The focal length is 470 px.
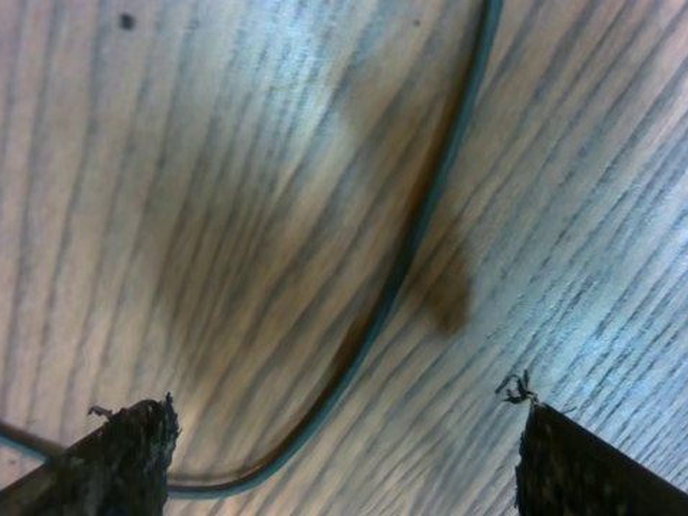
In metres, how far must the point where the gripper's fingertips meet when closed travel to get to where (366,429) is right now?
0.039

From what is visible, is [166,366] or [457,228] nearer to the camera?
[457,228]

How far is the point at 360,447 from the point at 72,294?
91 mm

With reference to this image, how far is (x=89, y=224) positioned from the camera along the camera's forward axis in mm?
119

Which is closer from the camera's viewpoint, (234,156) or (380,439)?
(234,156)

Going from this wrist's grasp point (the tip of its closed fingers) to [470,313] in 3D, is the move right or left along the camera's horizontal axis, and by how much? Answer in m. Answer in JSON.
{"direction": "right", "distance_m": 0.030}

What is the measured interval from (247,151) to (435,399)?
8.1cm

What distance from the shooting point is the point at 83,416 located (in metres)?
0.141

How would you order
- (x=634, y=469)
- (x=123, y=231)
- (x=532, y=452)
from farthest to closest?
(x=123, y=231), (x=532, y=452), (x=634, y=469)

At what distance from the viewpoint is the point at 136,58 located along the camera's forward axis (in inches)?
4.09

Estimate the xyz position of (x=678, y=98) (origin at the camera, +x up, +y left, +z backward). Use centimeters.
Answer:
(3.3, -7.0, -9.4)

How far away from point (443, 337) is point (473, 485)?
1.95 inches

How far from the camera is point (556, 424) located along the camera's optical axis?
0.082 m

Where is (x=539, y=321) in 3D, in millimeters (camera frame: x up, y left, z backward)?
(-16, -49, -115)

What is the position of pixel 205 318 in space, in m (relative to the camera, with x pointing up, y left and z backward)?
(-0.016, 0.037, -0.125)

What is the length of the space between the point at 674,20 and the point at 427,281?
0.074 m

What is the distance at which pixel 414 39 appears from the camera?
9.6 centimetres

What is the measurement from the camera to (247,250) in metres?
0.117

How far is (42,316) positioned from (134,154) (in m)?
0.056

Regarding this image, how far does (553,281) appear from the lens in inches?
4.36

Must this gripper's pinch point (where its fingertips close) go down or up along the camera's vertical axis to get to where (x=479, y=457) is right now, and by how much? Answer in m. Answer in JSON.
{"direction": "down", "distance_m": 0.022}

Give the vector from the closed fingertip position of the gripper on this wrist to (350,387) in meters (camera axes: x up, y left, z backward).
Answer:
(-0.001, 0.000, -0.032)

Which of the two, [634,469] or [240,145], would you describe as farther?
[240,145]

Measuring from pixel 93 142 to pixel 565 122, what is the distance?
0.108 meters

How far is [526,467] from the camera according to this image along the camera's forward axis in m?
0.094

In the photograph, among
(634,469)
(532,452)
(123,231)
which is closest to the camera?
(634,469)

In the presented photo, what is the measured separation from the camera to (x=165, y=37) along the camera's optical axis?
102 mm
